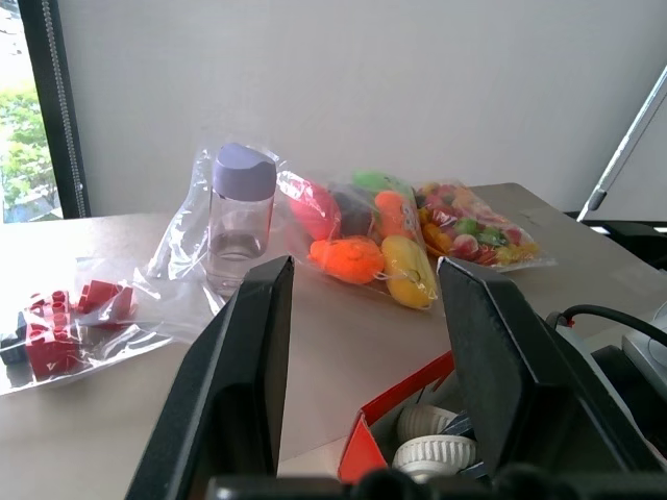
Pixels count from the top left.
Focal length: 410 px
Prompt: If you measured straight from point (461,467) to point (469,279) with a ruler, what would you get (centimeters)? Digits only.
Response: 20.0

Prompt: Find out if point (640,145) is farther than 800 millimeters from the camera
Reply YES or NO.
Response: YES.

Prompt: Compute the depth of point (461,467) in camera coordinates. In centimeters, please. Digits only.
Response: 23.6

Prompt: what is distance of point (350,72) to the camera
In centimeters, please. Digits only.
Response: 67.9

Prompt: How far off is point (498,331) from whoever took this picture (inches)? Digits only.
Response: 2.7

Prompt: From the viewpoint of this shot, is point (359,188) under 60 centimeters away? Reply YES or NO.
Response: YES.

